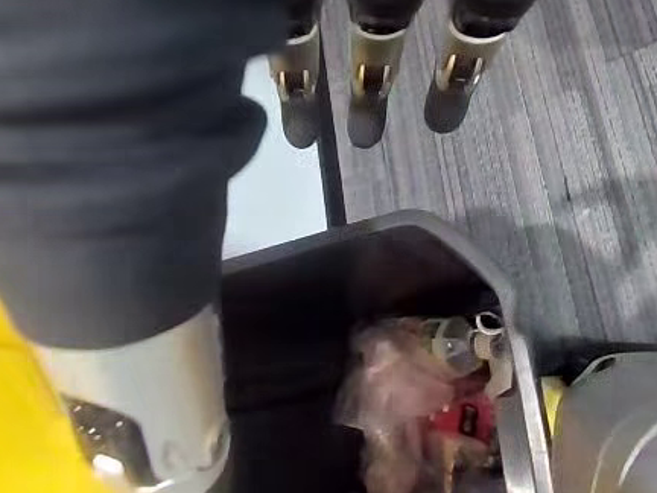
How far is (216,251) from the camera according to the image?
0.213 ft

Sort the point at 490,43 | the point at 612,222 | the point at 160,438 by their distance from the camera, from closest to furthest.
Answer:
the point at 160,438, the point at 490,43, the point at 612,222

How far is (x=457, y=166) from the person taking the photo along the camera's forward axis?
701mm

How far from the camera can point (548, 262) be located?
60.2cm

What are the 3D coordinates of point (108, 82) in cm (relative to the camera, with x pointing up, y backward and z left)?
(1.6, -4.3, 2.1)

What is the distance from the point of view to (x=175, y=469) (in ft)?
0.220

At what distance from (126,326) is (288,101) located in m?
0.114

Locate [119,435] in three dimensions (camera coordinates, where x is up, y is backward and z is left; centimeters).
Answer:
(-2.6, -6.0, 2.8)

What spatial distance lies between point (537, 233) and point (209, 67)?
63.6 cm

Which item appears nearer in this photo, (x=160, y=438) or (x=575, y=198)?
(x=160, y=438)

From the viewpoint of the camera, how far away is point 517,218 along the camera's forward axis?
2.085ft

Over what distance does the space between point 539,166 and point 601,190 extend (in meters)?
0.082

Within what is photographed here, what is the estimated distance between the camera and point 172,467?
0.067 meters

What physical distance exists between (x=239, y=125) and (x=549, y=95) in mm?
687

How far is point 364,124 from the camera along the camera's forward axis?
0.184 m

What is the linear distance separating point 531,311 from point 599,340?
0.082 metres

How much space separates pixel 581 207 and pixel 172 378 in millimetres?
633

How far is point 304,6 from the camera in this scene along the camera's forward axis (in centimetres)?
9.2

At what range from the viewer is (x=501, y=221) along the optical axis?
2.124 ft

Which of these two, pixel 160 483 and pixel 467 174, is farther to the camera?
pixel 467 174

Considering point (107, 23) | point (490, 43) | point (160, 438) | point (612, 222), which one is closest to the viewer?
point (107, 23)

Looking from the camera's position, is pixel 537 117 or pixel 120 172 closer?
pixel 120 172

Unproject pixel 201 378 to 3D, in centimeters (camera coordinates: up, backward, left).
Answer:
(-2.0, -6.7, 1.9)
